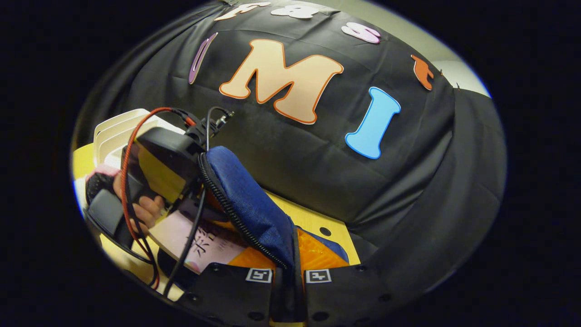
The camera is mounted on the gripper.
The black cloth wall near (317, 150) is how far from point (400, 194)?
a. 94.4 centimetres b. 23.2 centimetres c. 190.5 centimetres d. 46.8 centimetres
d
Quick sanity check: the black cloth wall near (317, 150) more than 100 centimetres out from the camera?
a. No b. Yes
a
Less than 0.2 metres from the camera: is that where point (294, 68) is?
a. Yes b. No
b
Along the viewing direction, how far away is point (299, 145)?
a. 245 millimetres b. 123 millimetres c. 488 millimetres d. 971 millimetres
c
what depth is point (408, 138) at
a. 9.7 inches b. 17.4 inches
b
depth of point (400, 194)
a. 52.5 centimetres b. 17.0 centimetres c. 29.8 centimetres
a
